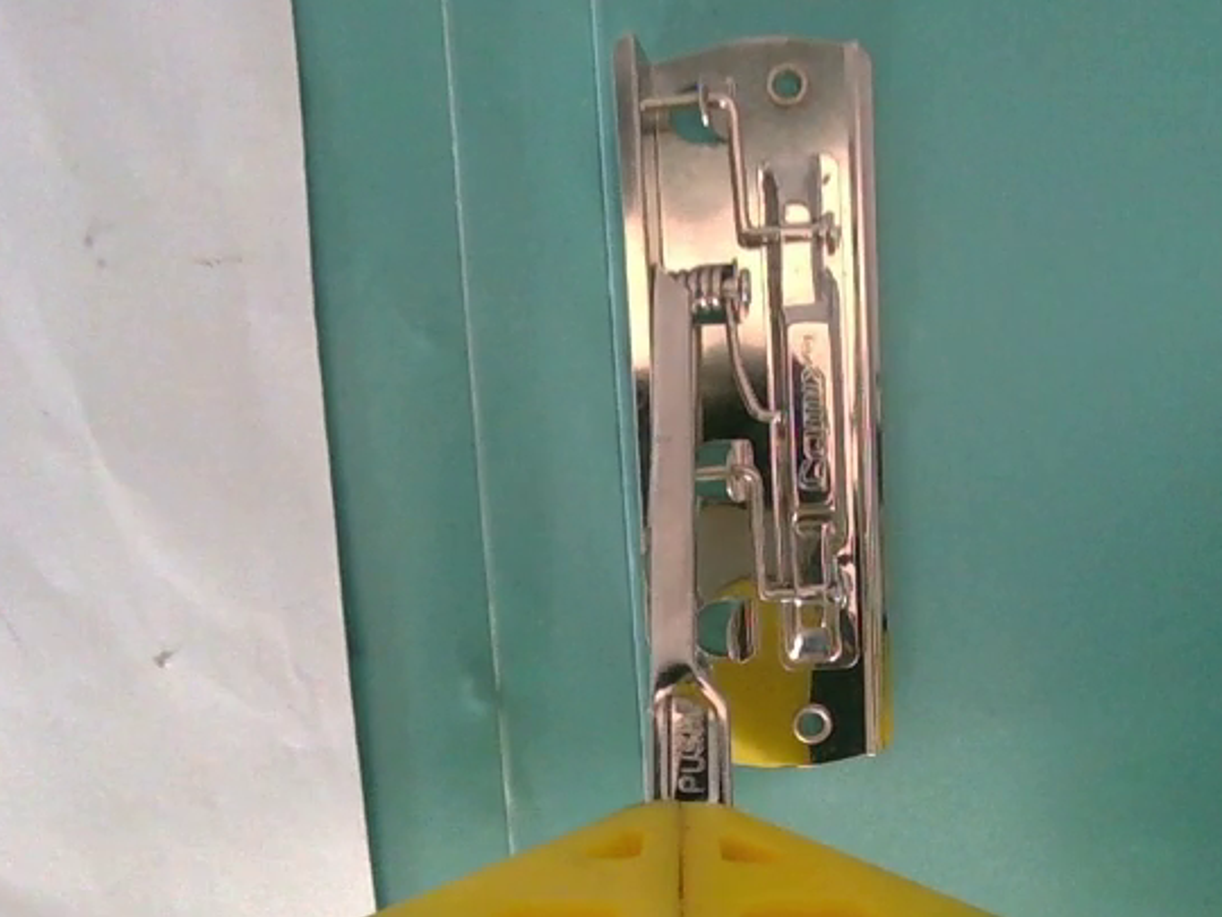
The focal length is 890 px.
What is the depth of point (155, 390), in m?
0.12
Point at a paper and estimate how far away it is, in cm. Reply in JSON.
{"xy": [152, 836], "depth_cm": 12.7}
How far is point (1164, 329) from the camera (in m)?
0.12
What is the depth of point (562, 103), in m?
0.12
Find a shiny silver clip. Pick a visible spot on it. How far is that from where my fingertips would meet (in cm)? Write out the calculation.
Where the fingertips would meet: at (682, 854), depth ≈ 9.3 cm
Shiny silver clip: at (741, 134), depth ≈ 11.4 cm
Ahead = object depth - fingertip depth = 11.4 - 9.3 = 2.1 cm
Right of the fingertips ≈ 0.8 cm
Down from the fingertips ≈ -8.5 cm
Total distance = √(ahead² + right² + down²) = √(2.1² + 0.8² + (-8.5)²) = 8.8 cm
